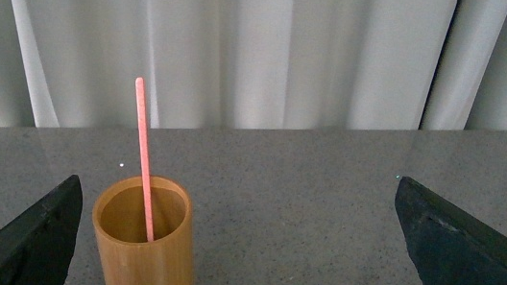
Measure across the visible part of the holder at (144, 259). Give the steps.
Real span ≈ 7.5 cm
Edges: (100, 252), (192, 250)
Span in the image = √((192 - 100)² + (252 - 250)²) = 92 px
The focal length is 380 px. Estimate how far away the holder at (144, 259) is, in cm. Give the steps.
Depth = focal length · real span / span in the image = 380 · 7.5 / 92 = 31.0 cm
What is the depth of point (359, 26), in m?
0.573
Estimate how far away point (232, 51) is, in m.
0.595
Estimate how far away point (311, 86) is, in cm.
61.1
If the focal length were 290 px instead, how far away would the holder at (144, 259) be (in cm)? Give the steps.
Depth = focal length · real span / span in the image = 290 · 7.5 / 92 = 23.6 cm
